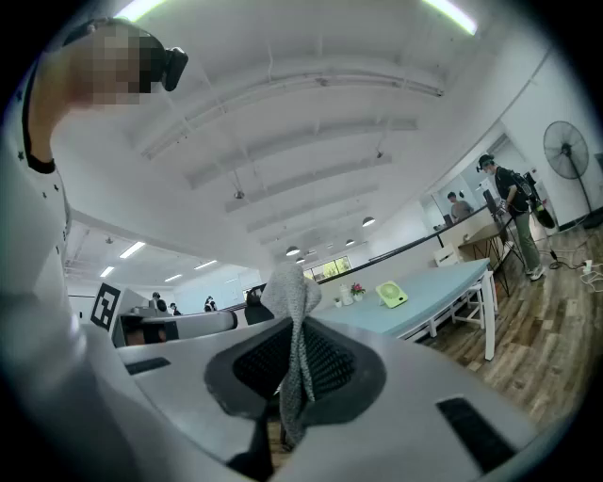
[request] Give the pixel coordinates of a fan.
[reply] [390, 297]
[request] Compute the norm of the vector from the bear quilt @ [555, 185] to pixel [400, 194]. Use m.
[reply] I can't tell, because I don't see any bear quilt.
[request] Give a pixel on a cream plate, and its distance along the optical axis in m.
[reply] I can't spot any cream plate.
